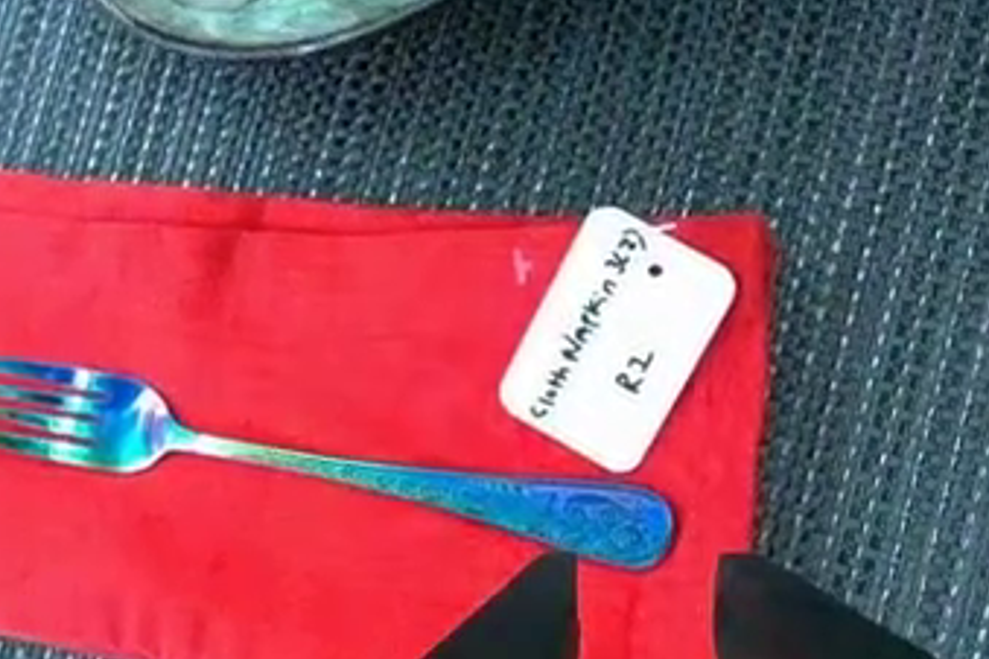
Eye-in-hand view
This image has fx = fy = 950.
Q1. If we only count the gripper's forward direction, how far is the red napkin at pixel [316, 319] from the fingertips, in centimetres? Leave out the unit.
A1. 12.2

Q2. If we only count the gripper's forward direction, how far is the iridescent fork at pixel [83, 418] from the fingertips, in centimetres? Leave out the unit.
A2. 12.1

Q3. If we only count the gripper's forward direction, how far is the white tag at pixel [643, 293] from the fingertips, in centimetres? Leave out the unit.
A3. 10.4

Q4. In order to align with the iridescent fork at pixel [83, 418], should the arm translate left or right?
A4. left

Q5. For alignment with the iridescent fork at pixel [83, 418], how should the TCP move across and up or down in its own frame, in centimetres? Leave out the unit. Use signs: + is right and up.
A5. (-12.8, -2.1)

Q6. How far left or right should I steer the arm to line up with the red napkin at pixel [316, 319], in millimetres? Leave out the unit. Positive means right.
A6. -69

